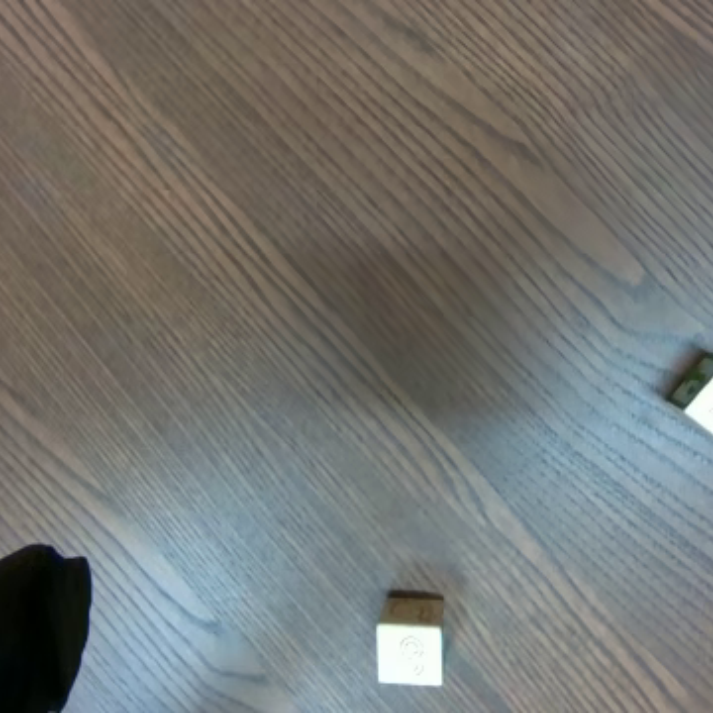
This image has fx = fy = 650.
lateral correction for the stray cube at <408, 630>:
right
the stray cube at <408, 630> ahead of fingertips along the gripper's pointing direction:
14.3 cm
